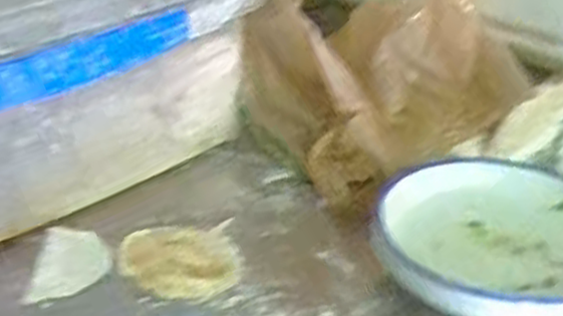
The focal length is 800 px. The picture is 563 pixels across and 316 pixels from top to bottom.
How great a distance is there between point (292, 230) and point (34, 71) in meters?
0.212

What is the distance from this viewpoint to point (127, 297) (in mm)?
501

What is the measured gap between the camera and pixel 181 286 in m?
0.512

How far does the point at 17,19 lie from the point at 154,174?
16.3 centimetres

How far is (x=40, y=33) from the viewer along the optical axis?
51.4 centimetres

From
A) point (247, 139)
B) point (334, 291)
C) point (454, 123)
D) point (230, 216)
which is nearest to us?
point (334, 291)

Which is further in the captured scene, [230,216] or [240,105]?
[240,105]

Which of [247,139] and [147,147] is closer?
[147,147]

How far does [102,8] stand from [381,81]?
20.6 centimetres

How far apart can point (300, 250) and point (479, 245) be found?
119 mm

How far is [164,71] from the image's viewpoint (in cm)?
57.8

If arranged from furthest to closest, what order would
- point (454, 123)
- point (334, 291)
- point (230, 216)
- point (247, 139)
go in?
1. point (247, 139)
2. point (454, 123)
3. point (230, 216)
4. point (334, 291)

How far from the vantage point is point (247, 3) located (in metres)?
0.615

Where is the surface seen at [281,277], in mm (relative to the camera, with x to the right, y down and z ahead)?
(0, 79, 528)

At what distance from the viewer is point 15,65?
46.3 centimetres

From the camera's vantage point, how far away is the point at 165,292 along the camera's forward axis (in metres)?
0.507

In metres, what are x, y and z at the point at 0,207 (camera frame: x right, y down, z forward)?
(-0.197, 0.035, 0.555)

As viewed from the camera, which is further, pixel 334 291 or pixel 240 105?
pixel 240 105

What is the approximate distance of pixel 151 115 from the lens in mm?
596

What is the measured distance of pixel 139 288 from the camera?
0.508 meters

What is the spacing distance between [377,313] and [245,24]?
0.251m

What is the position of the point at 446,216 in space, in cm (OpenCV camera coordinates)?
(11.0, 3.9, 53.8)

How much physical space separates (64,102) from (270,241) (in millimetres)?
170
